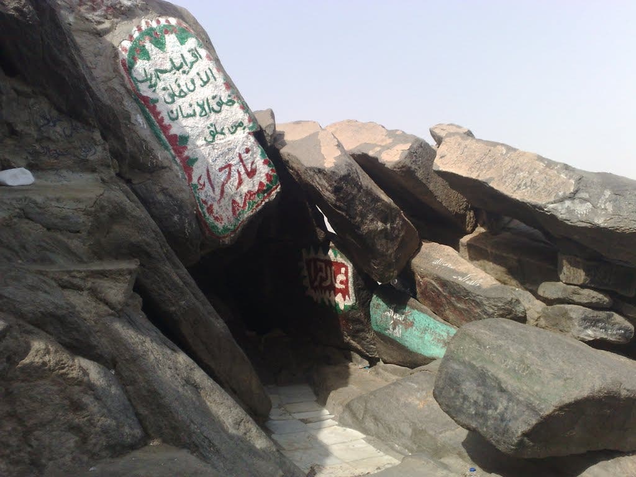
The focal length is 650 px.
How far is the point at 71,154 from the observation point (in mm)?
3506

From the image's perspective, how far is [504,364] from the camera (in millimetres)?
3553

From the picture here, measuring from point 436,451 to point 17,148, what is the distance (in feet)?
9.80

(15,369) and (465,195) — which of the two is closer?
(15,369)

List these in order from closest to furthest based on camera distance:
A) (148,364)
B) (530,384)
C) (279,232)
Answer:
(148,364)
(530,384)
(279,232)

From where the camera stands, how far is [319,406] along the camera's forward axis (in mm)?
5227

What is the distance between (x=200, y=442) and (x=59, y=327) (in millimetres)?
761

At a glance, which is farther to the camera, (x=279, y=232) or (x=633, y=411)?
(x=279, y=232)

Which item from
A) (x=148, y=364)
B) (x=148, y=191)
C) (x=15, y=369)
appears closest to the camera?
(x=15, y=369)

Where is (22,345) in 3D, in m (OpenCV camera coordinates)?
(-1.01, 0.37, 2.21)

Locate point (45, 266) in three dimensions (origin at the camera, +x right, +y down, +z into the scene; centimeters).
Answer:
(-114, 12, 271)

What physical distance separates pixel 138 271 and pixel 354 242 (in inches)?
91.0

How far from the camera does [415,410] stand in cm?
436

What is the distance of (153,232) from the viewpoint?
3.37 metres

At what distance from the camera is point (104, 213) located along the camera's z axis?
311cm

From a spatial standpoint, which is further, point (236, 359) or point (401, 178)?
point (401, 178)

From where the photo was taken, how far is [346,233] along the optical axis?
510 centimetres

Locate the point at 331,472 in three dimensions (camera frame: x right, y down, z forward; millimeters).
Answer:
(83, 1386, 3826)

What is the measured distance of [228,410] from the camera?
3.07m

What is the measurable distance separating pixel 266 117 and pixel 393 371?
2.33m

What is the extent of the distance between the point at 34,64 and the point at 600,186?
3316mm

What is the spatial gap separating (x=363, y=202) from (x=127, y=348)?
2.56m

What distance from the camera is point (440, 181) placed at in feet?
16.9
